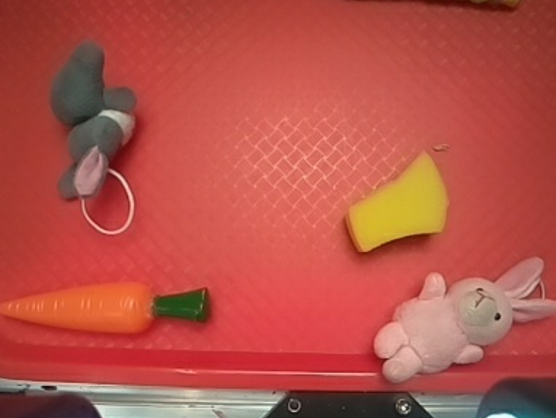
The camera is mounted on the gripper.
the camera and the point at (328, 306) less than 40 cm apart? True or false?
true

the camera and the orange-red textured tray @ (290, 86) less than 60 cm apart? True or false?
true

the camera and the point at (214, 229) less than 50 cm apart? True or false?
true

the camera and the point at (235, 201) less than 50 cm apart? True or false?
true

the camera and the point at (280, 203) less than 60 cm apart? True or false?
true

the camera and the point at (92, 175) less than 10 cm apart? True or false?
false

